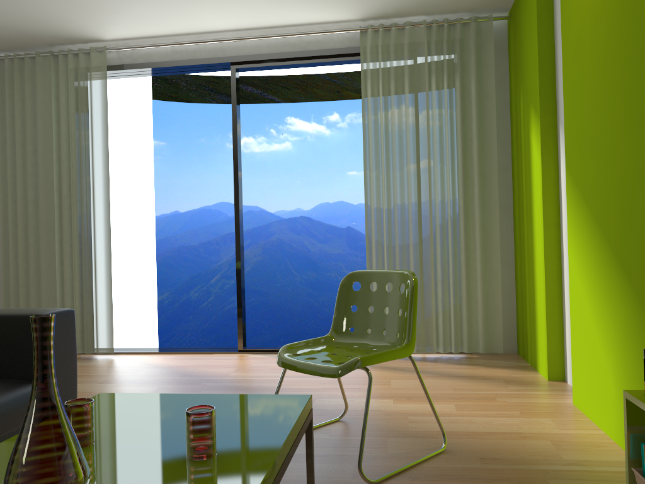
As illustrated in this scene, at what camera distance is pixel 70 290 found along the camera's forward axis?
4.73m

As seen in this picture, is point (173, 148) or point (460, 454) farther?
point (173, 148)

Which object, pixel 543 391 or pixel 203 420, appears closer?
pixel 203 420

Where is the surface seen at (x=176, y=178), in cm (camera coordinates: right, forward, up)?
(-276, 1054, 119)

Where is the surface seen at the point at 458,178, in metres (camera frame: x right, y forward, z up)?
(1.05, 4.32, 0.49)

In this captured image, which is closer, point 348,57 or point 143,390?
point 143,390

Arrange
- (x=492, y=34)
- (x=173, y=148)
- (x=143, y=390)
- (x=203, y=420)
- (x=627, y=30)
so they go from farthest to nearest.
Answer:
(x=173, y=148) → (x=492, y=34) → (x=143, y=390) → (x=627, y=30) → (x=203, y=420)

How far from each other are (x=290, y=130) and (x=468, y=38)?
6.81m

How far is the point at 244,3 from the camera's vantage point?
402 centimetres

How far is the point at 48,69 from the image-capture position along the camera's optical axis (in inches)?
187

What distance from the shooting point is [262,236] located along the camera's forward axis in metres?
10.9

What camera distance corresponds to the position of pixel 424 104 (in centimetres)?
432

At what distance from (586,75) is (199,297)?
8990mm

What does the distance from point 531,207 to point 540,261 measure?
0.42 meters

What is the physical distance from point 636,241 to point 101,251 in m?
3.97

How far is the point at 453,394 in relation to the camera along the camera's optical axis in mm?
3226

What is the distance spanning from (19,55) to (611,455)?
515 cm

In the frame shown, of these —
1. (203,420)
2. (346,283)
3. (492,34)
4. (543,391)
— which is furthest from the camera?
(492,34)

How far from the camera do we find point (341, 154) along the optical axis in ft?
35.4

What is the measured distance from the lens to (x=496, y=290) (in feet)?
13.9

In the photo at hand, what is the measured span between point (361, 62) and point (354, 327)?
2541 millimetres

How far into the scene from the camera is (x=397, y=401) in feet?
10.2

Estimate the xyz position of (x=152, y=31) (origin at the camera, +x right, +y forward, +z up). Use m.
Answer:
(-1.37, 4.49, 1.69)
